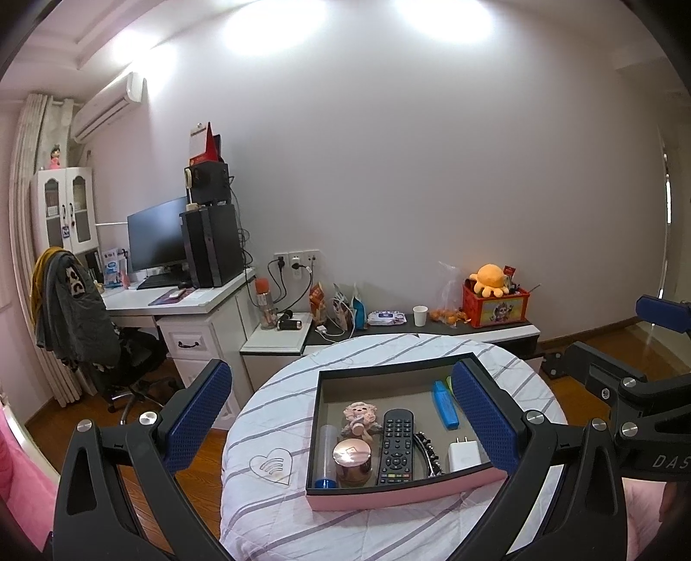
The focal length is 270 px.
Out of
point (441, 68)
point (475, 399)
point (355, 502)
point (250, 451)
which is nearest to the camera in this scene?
point (475, 399)

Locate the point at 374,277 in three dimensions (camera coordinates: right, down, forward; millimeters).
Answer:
(186, -32, 1388)

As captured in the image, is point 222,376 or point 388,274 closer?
point 222,376

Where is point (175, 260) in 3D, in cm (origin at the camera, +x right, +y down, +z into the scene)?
(-90.6, -12.9, 127.9)

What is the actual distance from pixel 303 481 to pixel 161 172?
5.756 ft

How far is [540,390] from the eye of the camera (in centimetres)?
35.1

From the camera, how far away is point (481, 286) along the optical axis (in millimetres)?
1185

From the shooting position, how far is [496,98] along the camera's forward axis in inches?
40.69

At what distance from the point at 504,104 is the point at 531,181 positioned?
0.479 m

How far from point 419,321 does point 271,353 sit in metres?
0.732

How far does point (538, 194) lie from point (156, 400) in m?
2.608

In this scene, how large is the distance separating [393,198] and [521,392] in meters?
1.092

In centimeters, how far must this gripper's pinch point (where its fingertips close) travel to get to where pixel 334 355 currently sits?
46.7

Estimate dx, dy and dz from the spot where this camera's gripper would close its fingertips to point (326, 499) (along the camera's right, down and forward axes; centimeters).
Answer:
(-1.4, 20.4, 9.3)

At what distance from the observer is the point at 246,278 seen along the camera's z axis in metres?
1.304

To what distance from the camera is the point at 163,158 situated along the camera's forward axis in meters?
1.266

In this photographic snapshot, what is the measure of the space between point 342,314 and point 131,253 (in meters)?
1.370

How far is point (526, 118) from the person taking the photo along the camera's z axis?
3.423ft

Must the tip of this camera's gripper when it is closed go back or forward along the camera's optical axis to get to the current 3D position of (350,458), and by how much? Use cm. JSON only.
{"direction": "forward", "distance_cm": 13.3}

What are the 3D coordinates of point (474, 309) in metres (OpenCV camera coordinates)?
(0.669, 0.128, 1.191)

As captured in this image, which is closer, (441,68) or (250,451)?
(250,451)

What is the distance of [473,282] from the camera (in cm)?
125.7

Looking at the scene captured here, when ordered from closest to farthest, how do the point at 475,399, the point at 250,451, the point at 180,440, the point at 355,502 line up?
the point at 180,440, the point at 475,399, the point at 355,502, the point at 250,451

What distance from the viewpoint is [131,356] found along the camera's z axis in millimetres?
1079

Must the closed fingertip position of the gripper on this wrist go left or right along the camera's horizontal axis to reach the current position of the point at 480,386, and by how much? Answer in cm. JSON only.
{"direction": "right", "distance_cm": 5.2}

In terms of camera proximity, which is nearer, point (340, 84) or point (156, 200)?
point (340, 84)

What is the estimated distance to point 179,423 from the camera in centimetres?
6.5
